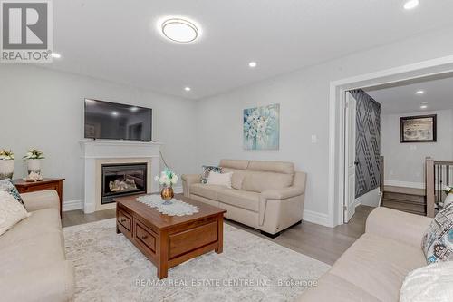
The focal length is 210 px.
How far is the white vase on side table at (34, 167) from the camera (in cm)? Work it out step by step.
Endpoints: (27, 165), (42, 165)
Real size ≈ 22.0 cm
Size in pixels = 42 - 27 = 15 px
Distance from the camera = focal length · real size / size in pixels = 210 · 22.0 / 15 = 308.0 cm
